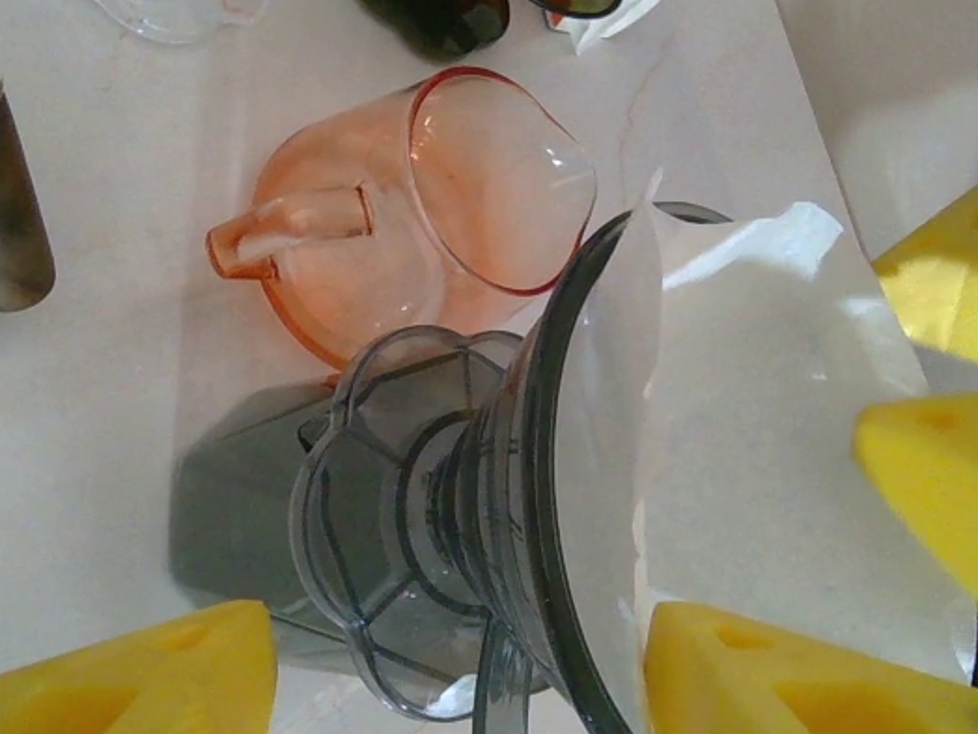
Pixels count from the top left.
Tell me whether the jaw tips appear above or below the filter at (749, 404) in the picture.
Below.
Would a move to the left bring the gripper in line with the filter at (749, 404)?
No.
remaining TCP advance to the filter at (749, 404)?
50 mm.
